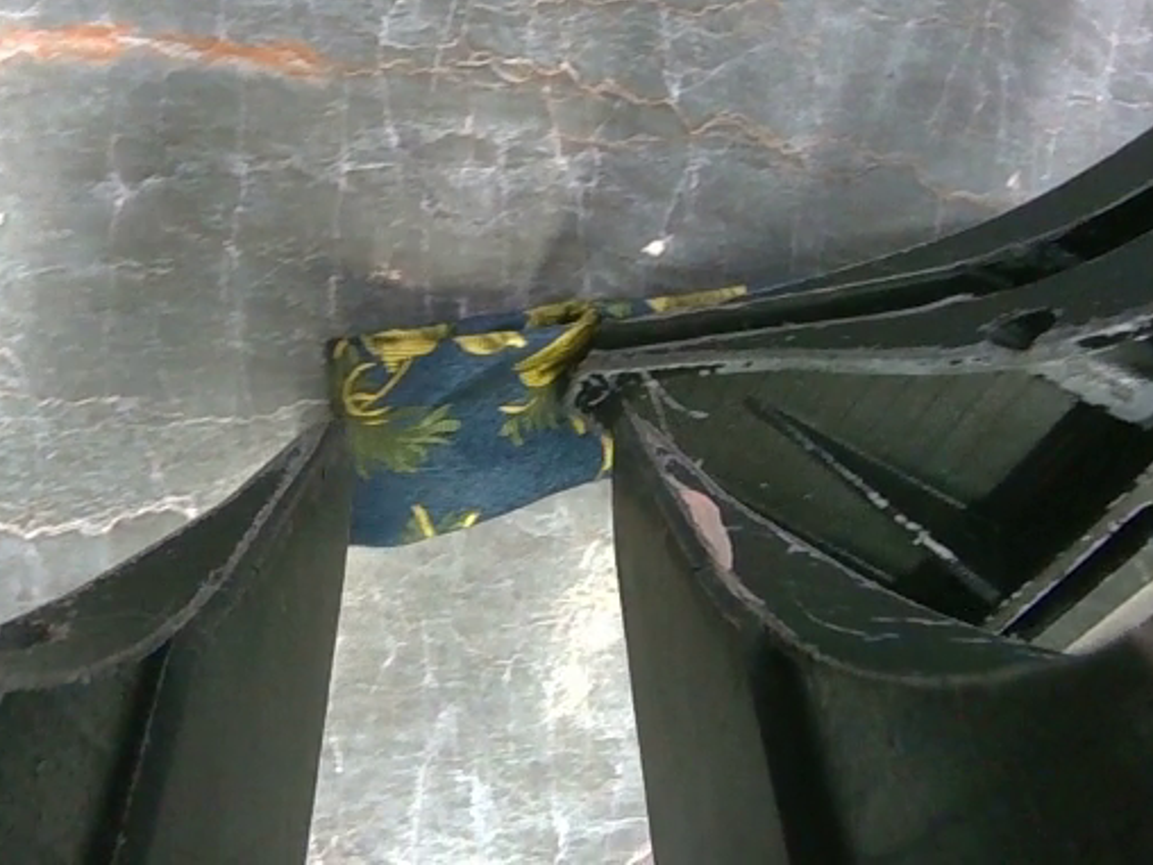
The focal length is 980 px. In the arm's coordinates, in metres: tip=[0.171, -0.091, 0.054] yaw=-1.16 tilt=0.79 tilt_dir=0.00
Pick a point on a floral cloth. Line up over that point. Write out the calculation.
Floral cloth: pixel (470, 439)
Going straight down, the gripper lands at: (427, 409)
Offset right in the picture ≈ 0.008 m
Offset up in the picture ≈ -0.007 m
Picture right, in the arm's axes = (cos(yaw), sin(yaw)) = (cos(-1.16), sin(-1.16)) = (0.399, -0.917)
Picture up, in the arm's axes = (-sin(yaw), cos(yaw)) = (0.917, 0.399)
Move = offset right × picture right + offset up × picture up = 0.008 × (0.399, -0.917) + (-0.007) × (0.917, 0.399) = (-0.003, -0.010) m
Goal = tip + move = (0.171, -0.091) + (-0.003, -0.010) = (0.168, -0.101) m
Length of the move = √((-0.003)² + (-0.010)²) = 0.010 m
Lined up already (within 0.02 m)? 0.010 < 0.02, so yes
